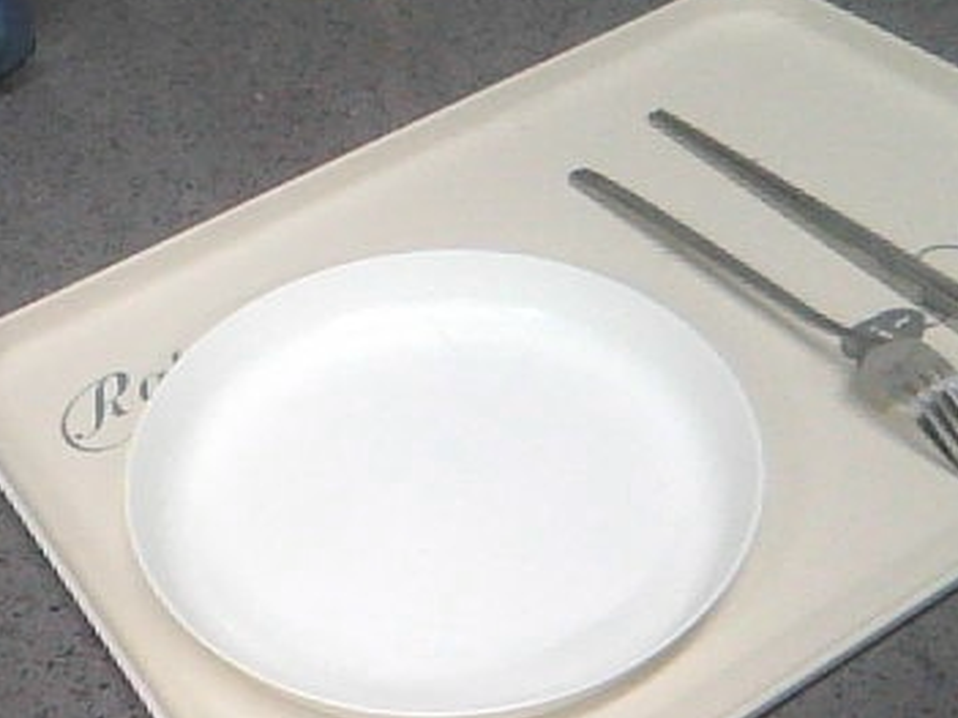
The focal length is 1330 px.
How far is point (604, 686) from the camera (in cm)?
34.5
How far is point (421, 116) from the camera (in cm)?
54.0
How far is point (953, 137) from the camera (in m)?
0.49
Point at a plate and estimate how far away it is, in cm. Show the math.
Position in the image: (440, 490)
Edge pixels: (126, 488), (760, 488)
Apparent size = 760 − 126 = 634 px
True size ≈ 18.2 cm
Distance from the camera = focal length × true size / apparent size = 1330 × 18.2 / 634 = 38.2 cm
